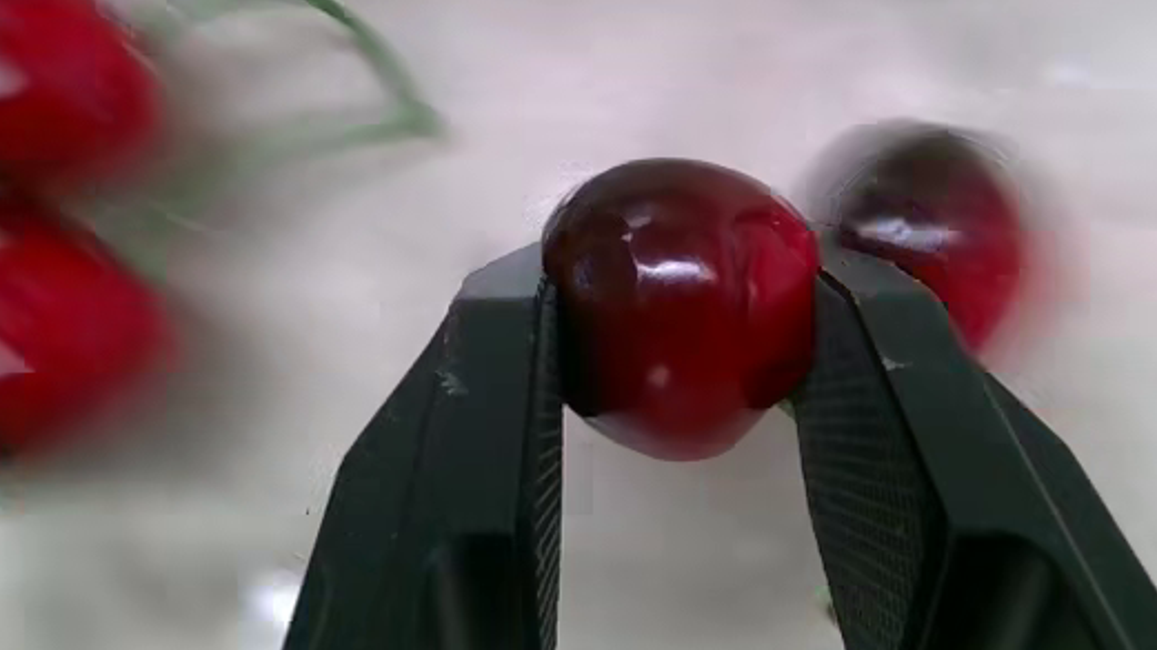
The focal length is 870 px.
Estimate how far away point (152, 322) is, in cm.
10.4
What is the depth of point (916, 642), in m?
0.063
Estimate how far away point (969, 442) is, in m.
0.063
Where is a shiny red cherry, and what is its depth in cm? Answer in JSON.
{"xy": [678, 262], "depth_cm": 8.2}
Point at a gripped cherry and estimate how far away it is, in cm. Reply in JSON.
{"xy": [18, 89], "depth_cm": 9.5}
